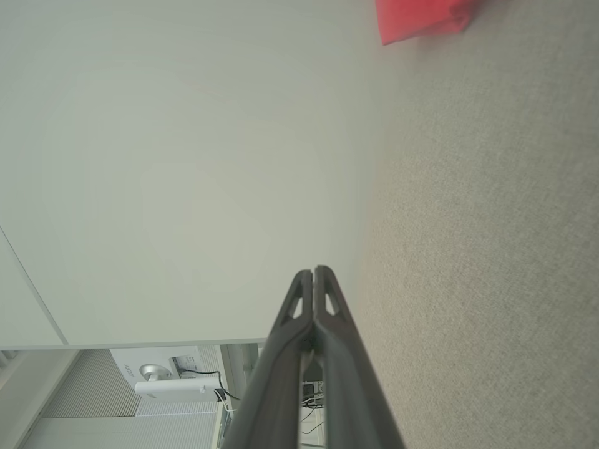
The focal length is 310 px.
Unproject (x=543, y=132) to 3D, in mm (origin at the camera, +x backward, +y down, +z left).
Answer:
(-144, -44, -117)

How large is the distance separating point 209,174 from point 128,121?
6.49 inches

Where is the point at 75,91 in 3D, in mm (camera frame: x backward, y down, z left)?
(-556, -229, 388)

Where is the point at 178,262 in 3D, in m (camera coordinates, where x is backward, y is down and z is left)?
(-0.735, 0.091, 0.288)

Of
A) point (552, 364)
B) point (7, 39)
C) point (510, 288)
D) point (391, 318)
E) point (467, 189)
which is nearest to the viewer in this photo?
point (552, 364)

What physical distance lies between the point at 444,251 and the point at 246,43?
464mm

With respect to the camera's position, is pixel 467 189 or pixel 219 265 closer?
pixel 467 189

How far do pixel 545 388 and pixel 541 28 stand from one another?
0.176m

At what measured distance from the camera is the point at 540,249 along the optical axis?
143 millimetres

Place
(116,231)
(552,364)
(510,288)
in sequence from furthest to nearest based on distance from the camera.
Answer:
(116,231) > (510,288) > (552,364)

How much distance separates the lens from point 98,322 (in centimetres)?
92.0

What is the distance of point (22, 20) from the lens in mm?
505

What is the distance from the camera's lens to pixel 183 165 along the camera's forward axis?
2.031ft

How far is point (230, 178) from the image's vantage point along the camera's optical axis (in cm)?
63.2

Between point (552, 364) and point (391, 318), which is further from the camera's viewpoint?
point (391, 318)

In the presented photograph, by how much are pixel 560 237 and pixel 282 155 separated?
51.5 centimetres

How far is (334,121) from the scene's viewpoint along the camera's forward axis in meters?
0.571

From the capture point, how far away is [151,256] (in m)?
0.728

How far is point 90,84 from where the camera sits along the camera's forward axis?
549 millimetres

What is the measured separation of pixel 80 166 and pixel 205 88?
0.998 feet

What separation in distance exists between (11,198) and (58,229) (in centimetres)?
10.5

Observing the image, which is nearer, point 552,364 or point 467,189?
point 552,364

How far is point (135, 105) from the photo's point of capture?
565 millimetres
